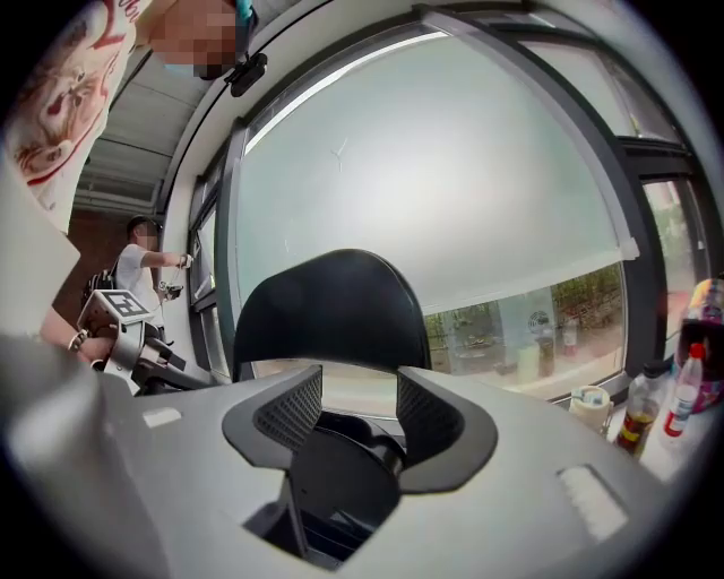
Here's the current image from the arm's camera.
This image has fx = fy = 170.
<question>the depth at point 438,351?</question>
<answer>44.4 cm</answer>
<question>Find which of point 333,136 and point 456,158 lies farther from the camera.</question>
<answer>Point 333,136</answer>
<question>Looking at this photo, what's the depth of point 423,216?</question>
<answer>42.1 cm</answer>
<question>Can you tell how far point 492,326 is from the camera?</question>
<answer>37.9 cm</answer>
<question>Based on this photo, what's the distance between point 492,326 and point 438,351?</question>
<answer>16.2 cm</answer>
